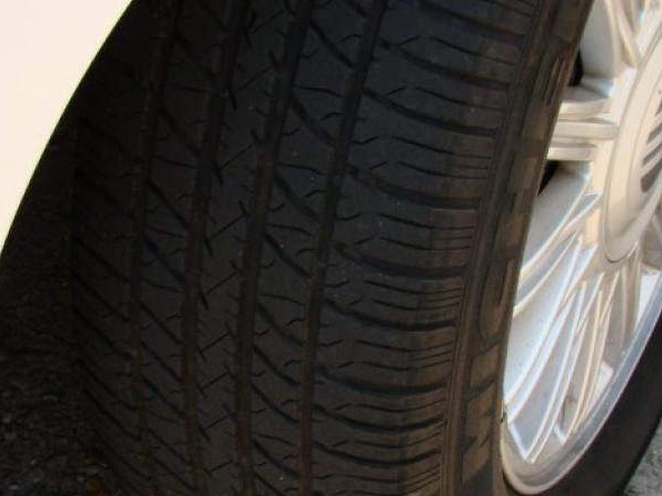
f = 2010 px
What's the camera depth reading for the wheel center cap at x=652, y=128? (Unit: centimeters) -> approx. 114.3 cm
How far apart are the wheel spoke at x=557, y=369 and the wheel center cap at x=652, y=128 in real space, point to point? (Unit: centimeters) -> approx. 14.8 cm
